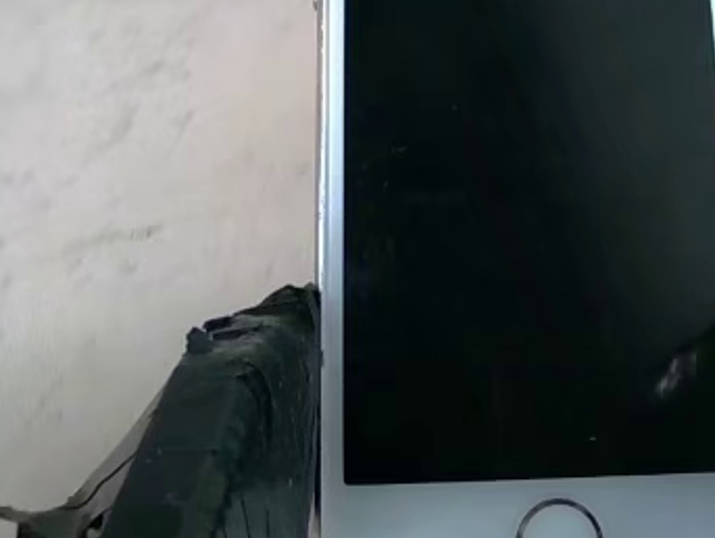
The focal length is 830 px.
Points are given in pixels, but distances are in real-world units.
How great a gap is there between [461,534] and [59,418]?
0.185ft

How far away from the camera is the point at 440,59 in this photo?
4.21 inches

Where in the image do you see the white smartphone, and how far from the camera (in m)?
[528,178], 0.102 m

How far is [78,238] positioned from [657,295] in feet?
0.260

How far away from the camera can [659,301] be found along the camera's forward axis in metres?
0.098

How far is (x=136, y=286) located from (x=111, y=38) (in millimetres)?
38

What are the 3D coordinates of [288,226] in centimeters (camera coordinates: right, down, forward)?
(-0.9, -0.6, 11.7)

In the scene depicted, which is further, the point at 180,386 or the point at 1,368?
the point at 1,368

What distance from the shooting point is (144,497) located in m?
0.063

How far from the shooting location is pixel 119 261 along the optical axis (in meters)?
0.119

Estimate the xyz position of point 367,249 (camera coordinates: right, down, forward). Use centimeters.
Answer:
(0.1, -0.2, 10.3)

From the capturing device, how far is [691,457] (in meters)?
0.094

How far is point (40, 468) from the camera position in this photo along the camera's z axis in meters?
0.114

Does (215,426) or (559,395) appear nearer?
(215,426)

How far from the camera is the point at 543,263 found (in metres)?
0.100

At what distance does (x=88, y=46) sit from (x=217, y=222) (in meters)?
0.034

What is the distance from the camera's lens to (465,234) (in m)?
0.102
